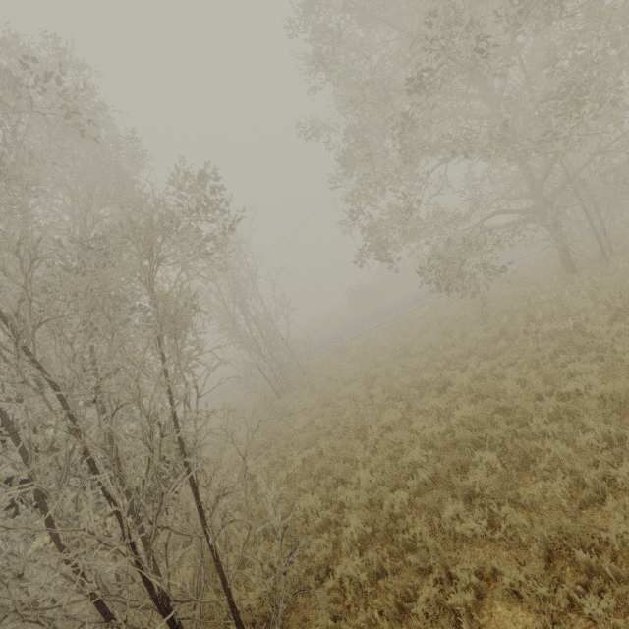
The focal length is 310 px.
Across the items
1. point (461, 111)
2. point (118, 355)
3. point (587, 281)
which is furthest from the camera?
point (118, 355)

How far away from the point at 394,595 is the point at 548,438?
4.18 meters

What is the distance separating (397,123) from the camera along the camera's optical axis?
9.80 metres

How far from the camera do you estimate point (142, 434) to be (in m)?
4.25

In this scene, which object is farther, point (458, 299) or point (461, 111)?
point (458, 299)

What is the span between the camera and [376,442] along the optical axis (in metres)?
9.01

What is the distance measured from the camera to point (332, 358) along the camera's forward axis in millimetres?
19406

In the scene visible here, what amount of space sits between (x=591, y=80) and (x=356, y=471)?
1208 centimetres

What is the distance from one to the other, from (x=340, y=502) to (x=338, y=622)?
8.74 ft

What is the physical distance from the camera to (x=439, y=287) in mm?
12492

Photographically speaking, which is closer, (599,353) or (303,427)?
(599,353)

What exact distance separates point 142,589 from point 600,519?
261 inches

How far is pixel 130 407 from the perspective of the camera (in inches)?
488

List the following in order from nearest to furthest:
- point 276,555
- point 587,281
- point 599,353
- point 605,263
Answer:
point 276,555
point 599,353
point 587,281
point 605,263

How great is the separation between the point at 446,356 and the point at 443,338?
1.61m

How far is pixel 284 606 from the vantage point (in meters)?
4.29

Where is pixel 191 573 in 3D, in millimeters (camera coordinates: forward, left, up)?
(7008, 2748, -5770)

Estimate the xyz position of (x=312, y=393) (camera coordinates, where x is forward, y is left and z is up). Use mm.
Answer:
(15336, 120, -3858)

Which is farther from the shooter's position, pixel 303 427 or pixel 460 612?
pixel 303 427

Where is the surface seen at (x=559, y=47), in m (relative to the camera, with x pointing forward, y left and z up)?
(11.27, -8.79, 9.56)

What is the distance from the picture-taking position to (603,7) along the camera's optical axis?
9.69m

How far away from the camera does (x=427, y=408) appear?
342 inches

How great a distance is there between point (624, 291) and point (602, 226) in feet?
16.1
